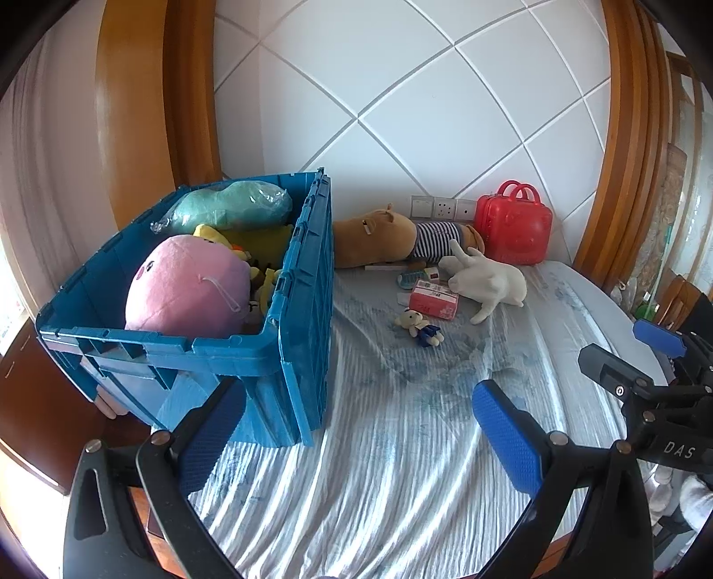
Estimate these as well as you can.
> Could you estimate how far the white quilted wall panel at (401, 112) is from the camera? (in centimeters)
around 67.8 centimeters
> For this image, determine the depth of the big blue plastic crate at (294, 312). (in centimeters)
around 20.7 centimeters
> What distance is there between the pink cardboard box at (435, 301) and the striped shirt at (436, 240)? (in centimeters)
around 21.8 centimeters
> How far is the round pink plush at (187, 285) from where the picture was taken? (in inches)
around 9.0 inches
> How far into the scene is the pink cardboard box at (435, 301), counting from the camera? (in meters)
around 0.626 meters
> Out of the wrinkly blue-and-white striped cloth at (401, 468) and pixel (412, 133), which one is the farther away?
pixel (412, 133)
